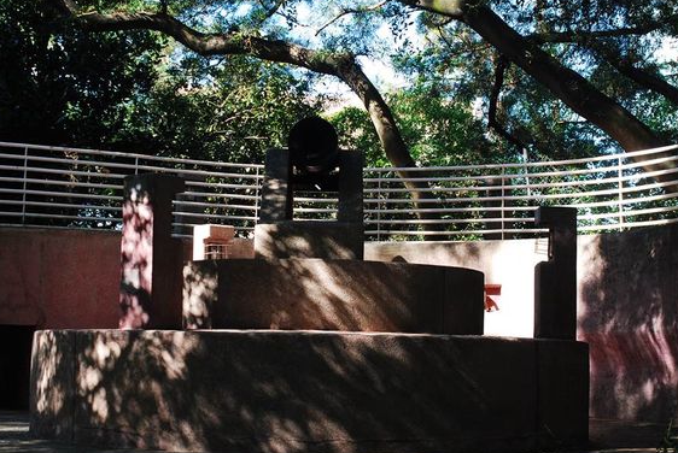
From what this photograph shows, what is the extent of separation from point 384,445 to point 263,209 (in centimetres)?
285

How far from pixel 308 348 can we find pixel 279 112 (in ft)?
51.3

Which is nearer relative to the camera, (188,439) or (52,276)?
(188,439)

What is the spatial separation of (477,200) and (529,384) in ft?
24.0

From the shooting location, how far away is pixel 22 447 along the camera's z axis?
360 inches

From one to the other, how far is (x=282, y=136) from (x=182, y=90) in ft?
10.5

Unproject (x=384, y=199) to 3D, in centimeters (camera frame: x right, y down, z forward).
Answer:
(68, -41, 1755)

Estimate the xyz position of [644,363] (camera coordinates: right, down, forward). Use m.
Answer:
(3.63, 1.63, 13.90)

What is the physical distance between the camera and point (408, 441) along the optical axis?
8.92m

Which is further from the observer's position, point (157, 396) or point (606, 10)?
point (606, 10)

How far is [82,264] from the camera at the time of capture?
15.7m

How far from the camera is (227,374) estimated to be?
8.83 m

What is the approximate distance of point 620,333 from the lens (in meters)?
14.2

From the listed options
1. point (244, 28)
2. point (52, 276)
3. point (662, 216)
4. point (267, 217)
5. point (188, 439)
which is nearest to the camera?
point (188, 439)

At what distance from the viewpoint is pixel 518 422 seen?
9.47 metres

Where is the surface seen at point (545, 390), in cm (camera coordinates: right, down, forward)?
(172, 137, 975)

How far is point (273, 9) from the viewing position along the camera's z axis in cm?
1981

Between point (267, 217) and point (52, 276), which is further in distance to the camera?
point (52, 276)

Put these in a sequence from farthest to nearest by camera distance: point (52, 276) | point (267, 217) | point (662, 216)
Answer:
point (662, 216)
point (52, 276)
point (267, 217)

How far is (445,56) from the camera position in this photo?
22.2 m

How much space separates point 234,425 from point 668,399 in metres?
6.55

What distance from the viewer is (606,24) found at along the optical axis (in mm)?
16796

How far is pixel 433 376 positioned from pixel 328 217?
12244 millimetres
